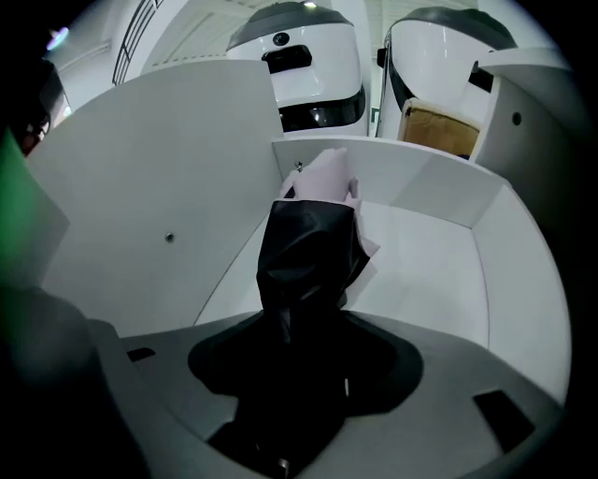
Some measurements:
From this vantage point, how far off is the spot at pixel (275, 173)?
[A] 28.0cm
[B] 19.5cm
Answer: [B] 19.5cm
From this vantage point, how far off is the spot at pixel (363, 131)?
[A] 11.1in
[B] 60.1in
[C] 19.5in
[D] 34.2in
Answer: [C] 19.5in
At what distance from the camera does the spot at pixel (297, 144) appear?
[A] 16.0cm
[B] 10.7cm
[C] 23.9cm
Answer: [A] 16.0cm
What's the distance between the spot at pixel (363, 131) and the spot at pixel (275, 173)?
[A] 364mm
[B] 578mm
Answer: [B] 578mm
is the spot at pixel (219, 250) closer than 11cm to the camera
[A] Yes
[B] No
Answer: [B] No
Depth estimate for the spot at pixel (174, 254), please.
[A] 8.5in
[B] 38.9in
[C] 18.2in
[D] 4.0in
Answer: [D] 4.0in
